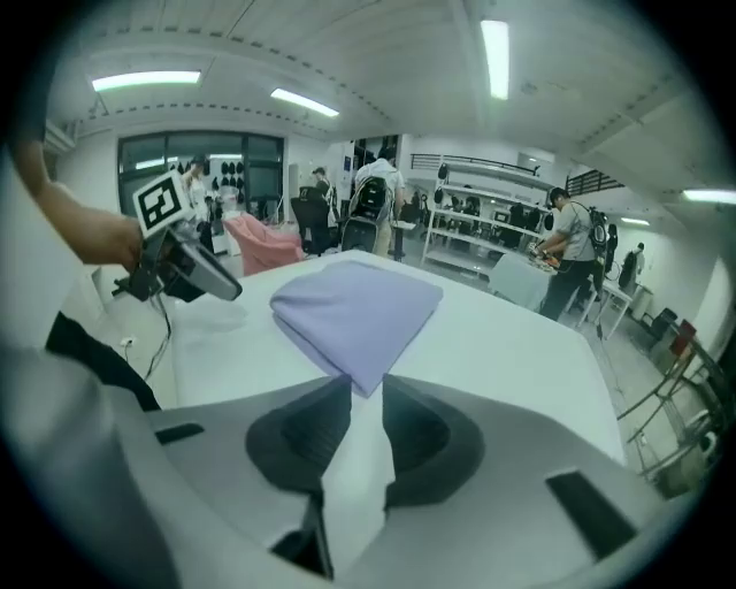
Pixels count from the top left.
Q1. Camera-to-pixel 439,251 range? Measure in metres. Digits only.
A1. 3.45

Q2. How far away from the viewer does pixel 314,140 sit? Measure in metres. Digits only.
A2. 3.59

Q3. Camera-to-pixel 274,144 range? Measure in metres. Digits only.
A3. 3.13

Q4. Quick one: depth of pixel 274,223? Measure in metres. Digits only.
A4. 3.79

Q5. How far does the camera sit from pixel 444,163? Measure in metres. Digits only.
A5. 2.36

Q6. How far into the scene is pixel 271,372, counting from the camera? Measure in metres. Digits only.
A6. 0.18

Q7. distance camera pixel 372,131
Measure in metres. Digits only.
A7. 3.16

